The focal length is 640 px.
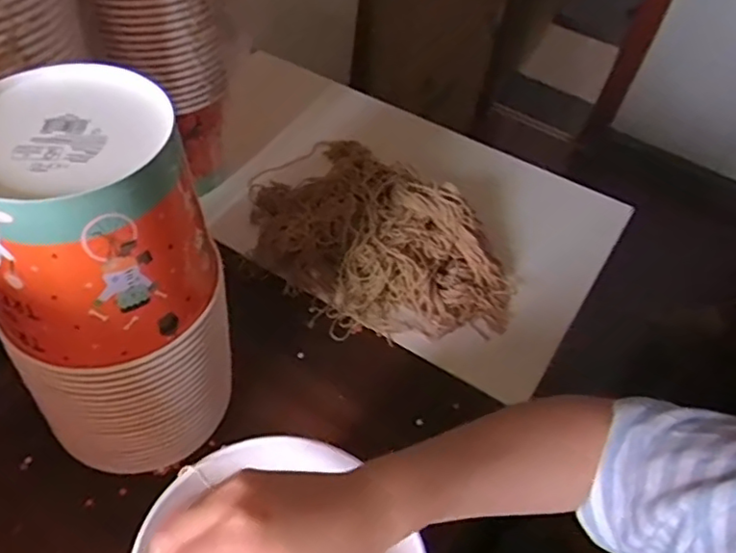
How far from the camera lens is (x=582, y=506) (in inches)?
16.16

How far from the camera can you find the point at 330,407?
1.927 ft

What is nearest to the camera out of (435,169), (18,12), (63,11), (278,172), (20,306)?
(20,306)

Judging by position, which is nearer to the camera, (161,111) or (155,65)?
(161,111)

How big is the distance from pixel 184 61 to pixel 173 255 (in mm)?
278

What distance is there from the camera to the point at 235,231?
720 millimetres

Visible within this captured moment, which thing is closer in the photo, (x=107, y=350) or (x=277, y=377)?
(x=107, y=350)

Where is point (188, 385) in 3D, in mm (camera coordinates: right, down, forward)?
(-139, 85, 485)

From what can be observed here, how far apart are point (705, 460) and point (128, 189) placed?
34.2 cm

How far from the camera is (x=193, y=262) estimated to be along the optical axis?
414 millimetres

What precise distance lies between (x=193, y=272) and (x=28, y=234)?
0.368 feet

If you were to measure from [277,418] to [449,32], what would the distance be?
1.077 m

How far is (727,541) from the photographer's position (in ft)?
1.077

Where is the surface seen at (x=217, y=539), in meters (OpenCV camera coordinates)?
(-0.065, 0.113, 0.270)

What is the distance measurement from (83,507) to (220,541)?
0.289 metres

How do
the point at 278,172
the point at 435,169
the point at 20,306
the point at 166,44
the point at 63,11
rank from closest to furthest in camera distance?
1. the point at 20,306
2. the point at 63,11
3. the point at 166,44
4. the point at 278,172
5. the point at 435,169

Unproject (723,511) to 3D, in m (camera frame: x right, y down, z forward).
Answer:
(0.174, 0.115, 0.328)

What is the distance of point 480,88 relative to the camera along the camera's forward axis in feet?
5.175

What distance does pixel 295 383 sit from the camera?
0.594 meters

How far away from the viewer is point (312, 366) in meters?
0.605

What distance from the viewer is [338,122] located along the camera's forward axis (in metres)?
1.008

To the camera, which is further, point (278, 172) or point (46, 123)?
point (278, 172)

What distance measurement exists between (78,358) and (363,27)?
1204mm
